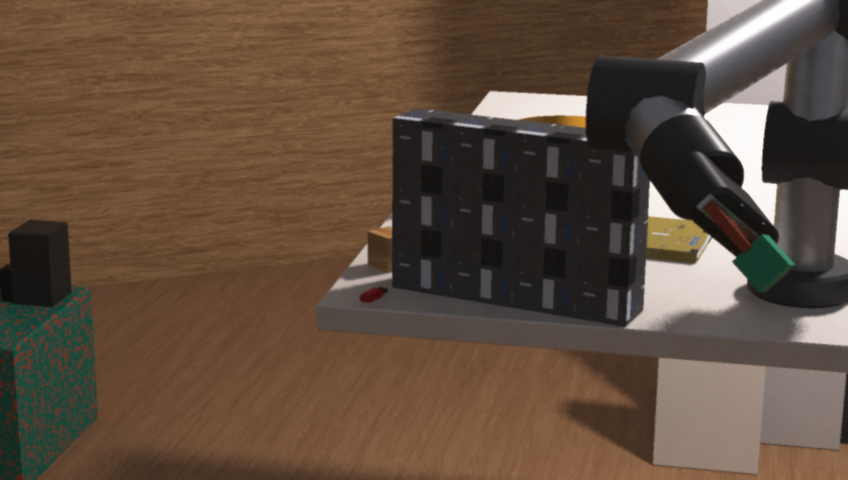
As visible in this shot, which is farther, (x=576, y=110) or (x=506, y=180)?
(x=576, y=110)

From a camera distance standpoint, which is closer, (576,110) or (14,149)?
(576,110)

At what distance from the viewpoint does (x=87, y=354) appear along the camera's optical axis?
11.628 feet

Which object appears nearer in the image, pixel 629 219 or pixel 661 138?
pixel 661 138

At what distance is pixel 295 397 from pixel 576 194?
7.034 ft

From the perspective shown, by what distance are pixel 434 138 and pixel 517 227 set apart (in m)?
0.13

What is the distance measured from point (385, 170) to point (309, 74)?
1.244 feet

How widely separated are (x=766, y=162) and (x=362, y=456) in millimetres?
1847

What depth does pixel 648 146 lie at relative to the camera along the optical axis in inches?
57.26

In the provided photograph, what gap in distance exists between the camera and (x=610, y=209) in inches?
66.69

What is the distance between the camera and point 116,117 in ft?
14.44

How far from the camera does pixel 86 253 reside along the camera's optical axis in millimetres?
4474

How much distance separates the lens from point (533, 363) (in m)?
3.98

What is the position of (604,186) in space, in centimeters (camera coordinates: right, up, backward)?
(18.8, 5.6, -169.0)

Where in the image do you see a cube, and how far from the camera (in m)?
[763,263], 1.328 m

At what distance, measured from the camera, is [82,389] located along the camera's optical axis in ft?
11.58

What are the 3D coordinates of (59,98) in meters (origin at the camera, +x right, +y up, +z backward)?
(-0.973, 0.378, -4.326)

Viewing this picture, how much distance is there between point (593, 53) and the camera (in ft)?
16.09
